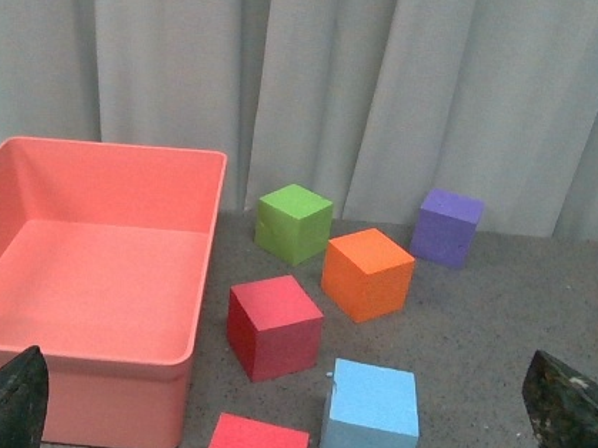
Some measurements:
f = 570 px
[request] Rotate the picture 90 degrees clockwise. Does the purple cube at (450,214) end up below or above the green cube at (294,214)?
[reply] Below.
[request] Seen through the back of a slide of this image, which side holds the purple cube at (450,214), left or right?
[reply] Left.
